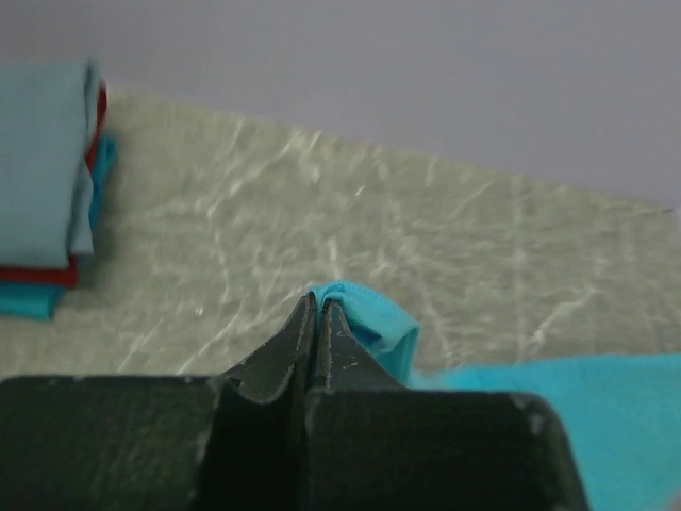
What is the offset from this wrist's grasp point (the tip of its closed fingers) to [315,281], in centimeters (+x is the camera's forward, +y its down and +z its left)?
(31.3, 0.8, 2.0)

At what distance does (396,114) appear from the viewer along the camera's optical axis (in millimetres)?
557

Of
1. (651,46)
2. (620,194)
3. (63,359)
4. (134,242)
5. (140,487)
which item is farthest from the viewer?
(620,194)

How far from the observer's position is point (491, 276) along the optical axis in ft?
1.790

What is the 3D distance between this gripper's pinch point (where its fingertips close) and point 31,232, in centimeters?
26.4

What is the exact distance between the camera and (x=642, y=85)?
52.7 centimetres

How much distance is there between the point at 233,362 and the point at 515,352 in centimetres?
33.0

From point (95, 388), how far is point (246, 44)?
0.504 meters

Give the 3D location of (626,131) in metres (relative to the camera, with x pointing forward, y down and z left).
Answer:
(0.597, -0.184, -0.416)

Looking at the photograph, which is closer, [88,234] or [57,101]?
[88,234]

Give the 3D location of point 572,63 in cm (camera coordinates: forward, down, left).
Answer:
(49.6, -23.4, -28.2)

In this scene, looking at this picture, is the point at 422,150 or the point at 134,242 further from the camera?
the point at 422,150

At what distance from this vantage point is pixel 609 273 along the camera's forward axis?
62.1 centimetres

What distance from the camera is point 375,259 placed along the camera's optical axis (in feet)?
1.647

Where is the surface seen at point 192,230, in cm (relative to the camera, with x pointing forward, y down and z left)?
(44.6, -3.0, 15.8)

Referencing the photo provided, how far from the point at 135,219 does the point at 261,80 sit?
0.734ft

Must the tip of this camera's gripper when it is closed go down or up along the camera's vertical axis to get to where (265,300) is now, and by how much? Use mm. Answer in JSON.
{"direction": "down", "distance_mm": 27}

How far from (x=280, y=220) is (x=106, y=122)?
22.9 cm

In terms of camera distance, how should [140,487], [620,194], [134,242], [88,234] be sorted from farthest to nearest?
1. [620,194]
2. [134,242]
3. [88,234]
4. [140,487]

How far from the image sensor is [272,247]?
1.530 feet

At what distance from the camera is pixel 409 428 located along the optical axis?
3.1 cm

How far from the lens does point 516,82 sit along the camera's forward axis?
1.698 feet

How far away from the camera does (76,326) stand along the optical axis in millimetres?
368

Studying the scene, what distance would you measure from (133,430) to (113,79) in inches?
22.76

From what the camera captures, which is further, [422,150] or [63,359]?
[422,150]

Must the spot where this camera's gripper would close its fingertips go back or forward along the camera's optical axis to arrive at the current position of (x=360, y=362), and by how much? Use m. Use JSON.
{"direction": "back", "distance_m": 0.061}

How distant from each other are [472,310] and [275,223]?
26.1 centimetres
